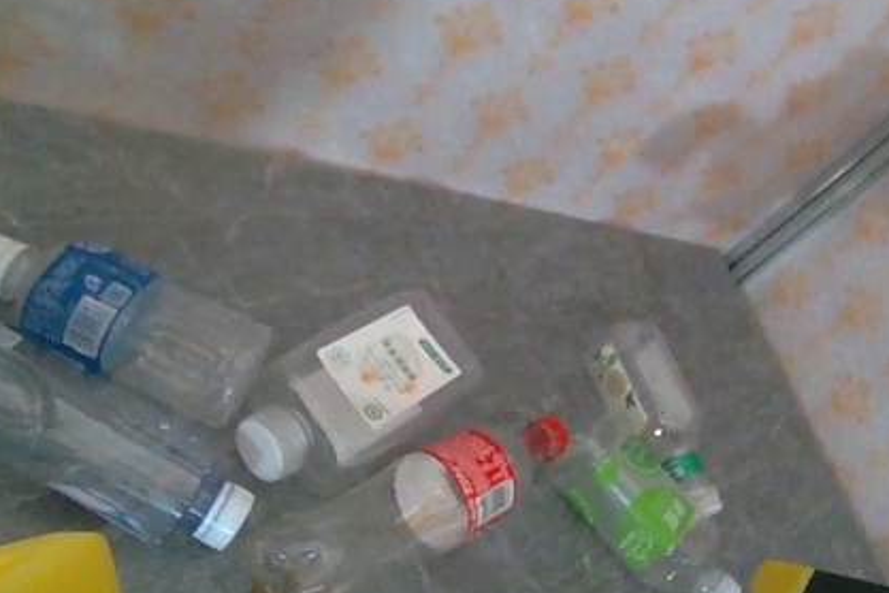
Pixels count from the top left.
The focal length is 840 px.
Is it wrong to say the white cap near (229,513) isn't to the right of the white label near (389,363)?
no
Shifting my gaze from the white label near (389,363) to the white cap near (229,513) in this shot, do my eyes move right or left?
left
If you read the image row by row starting at the bottom edge, which of the red label near (478,466) or the blue label near (90,284) comes up first?
the red label
If motion from the blue label near (90,284)'s position to the red label near (478,466)'s position continued one more equal step, would it end up to the left or right of the red label near (478,466)?
right
For someone standing across from the camera and looking straight back at it, is the blue label near (90,284) to the left or right of the red label near (478,466)?
right
